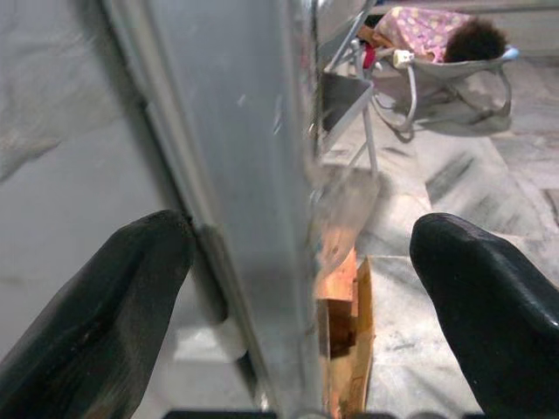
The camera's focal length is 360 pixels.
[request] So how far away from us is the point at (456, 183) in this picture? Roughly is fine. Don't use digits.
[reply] one thousand one hundred forty-six millimetres
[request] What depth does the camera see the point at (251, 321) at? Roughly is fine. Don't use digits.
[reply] one hundred fifty-one millimetres
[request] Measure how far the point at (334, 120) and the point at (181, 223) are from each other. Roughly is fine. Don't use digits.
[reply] seven hundred seventy-two millimetres
